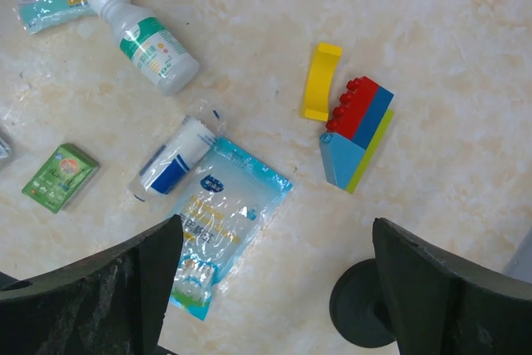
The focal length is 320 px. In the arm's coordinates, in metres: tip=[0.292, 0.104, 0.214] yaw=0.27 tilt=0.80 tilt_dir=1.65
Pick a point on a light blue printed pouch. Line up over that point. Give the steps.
Light blue printed pouch: pixel (236, 191)
Going straight down, the gripper lands at: (244, 184)
Gap right in the picture ≈ -0.009 m
Gap up in the picture ≈ -0.008 m
Picture right, in the arm's axes = (cos(yaw), sin(yaw)) = (cos(0.27), sin(0.27)) = (0.964, 0.267)
Picture up, in the arm's axes = (-sin(yaw), cos(yaw)) = (-0.267, 0.964)
Move = gap right * picture right + gap up * picture up = -0.009 * (0.964, 0.267) + (-0.008) * (-0.267, 0.964) = (-0.007, -0.010) m
Goal = tip + move = (0.292, 0.104) + (-0.007, -0.010) = (0.285, 0.094) m
Distance to move = sqrt((-0.007)^2 + (-0.010)^2) = 0.012 m
Lined up before moving (within 0.02 m)? 0.012 < 0.02, so yes
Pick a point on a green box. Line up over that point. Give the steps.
Green box: pixel (64, 174)
Going straight down, the gripper lands at: (244, 184)
Gap right in the picture ≈ -0.169 m
Gap up in the picture ≈ 0.013 m
Picture right, in the arm's axes = (cos(yaw), sin(yaw)) = (cos(0.27), sin(0.27)) = (0.964, 0.267)
Picture up, in the arm's axes = (-sin(yaw), cos(yaw)) = (-0.267, 0.964)
Move = gap right * picture right + gap up * picture up = -0.169 * (0.964, 0.267) + 0.013 * (-0.267, 0.964) = (-0.166, -0.033) m
Goal = tip + move = (0.292, 0.104) + (-0.166, -0.033) = (0.126, 0.071) m
Distance to move = sqrt((-0.166)^2 + (-0.033)^2) = 0.169 m
Lined up before moving (within 0.02 m)? 0.169 >= 0.02, so no
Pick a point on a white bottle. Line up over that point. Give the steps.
White bottle: pixel (151, 47)
Going straight down, the gripper lands at: (244, 184)
Gap right in the picture ≈ -0.082 m
Gap up in the picture ≈ 0.122 m
Picture right, in the arm's axes = (cos(yaw), sin(yaw)) = (cos(0.27), sin(0.27)) = (0.964, 0.267)
Picture up, in the arm's axes = (-sin(yaw), cos(yaw)) = (-0.267, 0.964)
Move = gap right * picture right + gap up * picture up = -0.082 * (0.964, 0.267) + 0.122 * (-0.267, 0.964) = (-0.112, 0.096) m
Goal = tip + move = (0.292, 0.104) + (-0.112, 0.096) = (0.180, 0.200) m
Distance to move = sqrt((-0.112)^2 + 0.096^2) = 0.148 m
Lined up before moving (within 0.02 m)? 0.148 >= 0.02, so no
